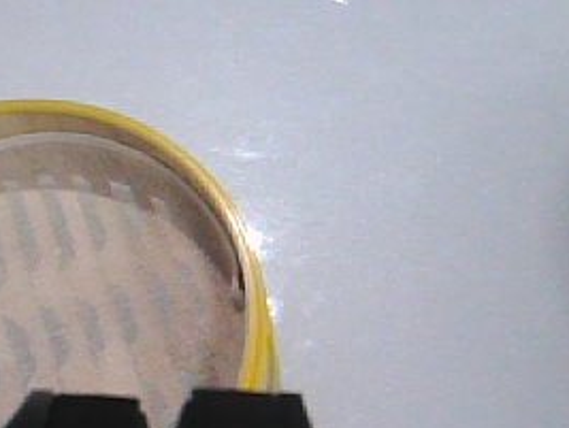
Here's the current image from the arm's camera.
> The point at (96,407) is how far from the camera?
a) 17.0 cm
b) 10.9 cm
b
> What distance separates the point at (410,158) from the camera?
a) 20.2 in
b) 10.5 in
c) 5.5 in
a
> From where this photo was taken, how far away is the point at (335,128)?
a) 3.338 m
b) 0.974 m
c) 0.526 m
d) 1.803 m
c
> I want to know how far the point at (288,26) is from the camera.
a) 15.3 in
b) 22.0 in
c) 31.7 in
b
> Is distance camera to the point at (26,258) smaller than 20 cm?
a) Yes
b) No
b
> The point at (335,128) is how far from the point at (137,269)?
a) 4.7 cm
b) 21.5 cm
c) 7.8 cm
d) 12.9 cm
d
